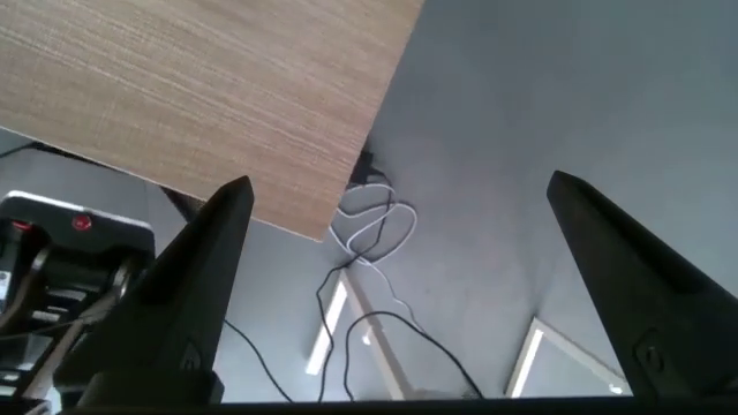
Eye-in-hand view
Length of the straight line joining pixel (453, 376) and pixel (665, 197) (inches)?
39.7in
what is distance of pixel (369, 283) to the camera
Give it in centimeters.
116.2cm
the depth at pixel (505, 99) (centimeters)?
116.3cm
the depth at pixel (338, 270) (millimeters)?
1126mm
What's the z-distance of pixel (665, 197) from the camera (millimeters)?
1367mm
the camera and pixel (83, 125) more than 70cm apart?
No
